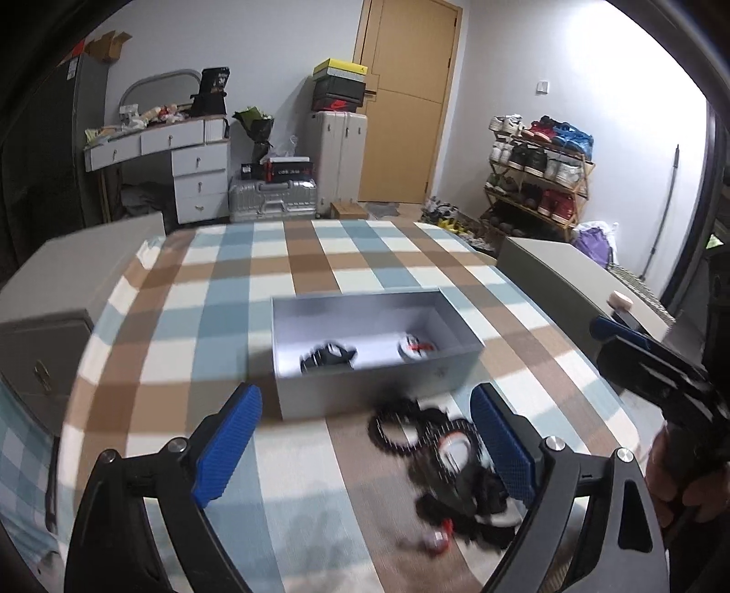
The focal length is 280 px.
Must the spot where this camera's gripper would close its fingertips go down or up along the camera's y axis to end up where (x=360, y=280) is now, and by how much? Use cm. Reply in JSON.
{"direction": "up", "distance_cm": 8.2}

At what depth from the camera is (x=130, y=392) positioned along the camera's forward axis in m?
0.203

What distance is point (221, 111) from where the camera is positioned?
116.4 cm

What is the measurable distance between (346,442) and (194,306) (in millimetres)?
264

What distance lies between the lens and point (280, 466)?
0.621ft

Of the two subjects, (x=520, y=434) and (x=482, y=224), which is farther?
(x=482, y=224)

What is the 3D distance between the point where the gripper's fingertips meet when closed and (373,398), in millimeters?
110

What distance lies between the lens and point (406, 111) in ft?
6.236

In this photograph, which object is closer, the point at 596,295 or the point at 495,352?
the point at 495,352

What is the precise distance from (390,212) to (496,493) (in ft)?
7.334

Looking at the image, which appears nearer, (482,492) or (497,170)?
(482,492)

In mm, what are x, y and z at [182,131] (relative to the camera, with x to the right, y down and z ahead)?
(-1002, -988, 1046)

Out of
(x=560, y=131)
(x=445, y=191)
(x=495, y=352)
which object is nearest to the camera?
(x=495, y=352)

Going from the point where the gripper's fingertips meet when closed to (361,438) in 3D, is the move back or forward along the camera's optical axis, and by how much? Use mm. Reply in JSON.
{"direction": "forward", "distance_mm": 91}

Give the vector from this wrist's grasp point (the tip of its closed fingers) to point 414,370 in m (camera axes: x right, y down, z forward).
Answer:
(0.040, 0.013, 0.094)

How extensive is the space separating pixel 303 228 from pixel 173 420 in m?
0.462

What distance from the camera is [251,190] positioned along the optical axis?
126.0cm

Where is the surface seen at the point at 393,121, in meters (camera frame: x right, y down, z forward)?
(0.225, -1.578, 1.927)

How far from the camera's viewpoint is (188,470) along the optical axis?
0.185 feet

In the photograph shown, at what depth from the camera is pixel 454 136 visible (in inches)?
82.26

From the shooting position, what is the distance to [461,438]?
205 mm

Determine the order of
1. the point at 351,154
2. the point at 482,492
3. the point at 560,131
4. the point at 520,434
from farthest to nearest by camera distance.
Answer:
1. the point at 351,154
2. the point at 560,131
3. the point at 482,492
4. the point at 520,434

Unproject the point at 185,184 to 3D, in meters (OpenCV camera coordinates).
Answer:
(-1.048, -0.744, 1.261)

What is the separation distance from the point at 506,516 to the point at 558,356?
26.3 cm

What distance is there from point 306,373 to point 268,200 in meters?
1.376

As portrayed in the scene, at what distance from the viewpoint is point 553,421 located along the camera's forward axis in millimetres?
247

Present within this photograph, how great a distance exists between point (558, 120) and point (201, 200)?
2.272 meters
